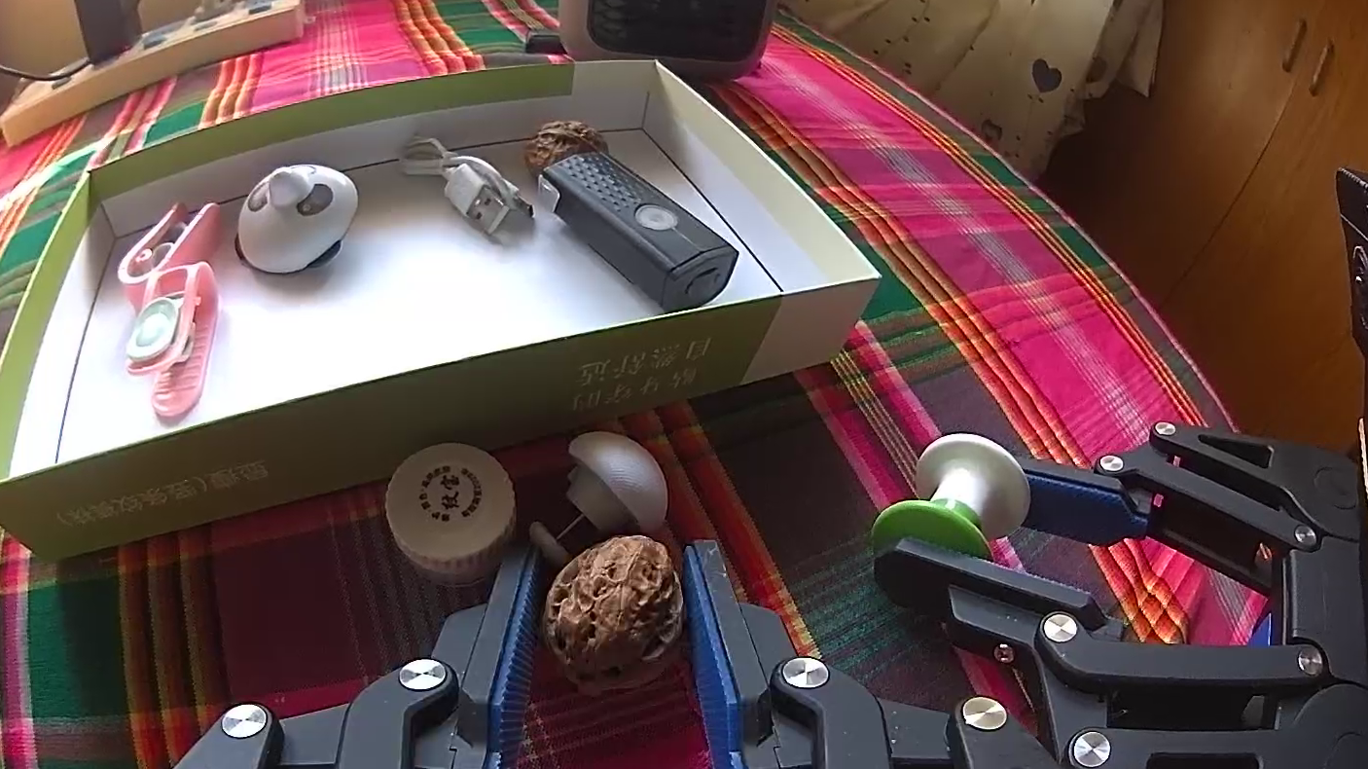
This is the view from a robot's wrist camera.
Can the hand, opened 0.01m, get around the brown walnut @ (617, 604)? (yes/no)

No.

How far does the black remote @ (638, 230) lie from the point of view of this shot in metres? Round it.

Around 0.17m.

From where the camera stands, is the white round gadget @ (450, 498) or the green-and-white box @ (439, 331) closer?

The white round gadget.

